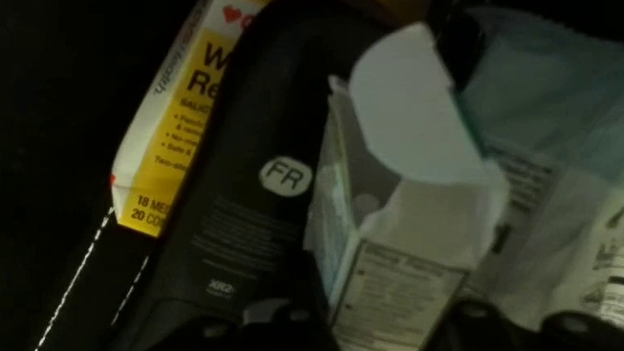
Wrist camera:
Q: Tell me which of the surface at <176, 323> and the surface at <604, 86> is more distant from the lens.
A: surface at <176, 323>
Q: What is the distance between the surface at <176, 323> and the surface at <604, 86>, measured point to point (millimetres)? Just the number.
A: 142
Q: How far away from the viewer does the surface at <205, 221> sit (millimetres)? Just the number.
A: 176
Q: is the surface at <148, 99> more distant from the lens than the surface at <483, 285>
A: yep
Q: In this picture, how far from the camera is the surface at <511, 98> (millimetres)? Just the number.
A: 164
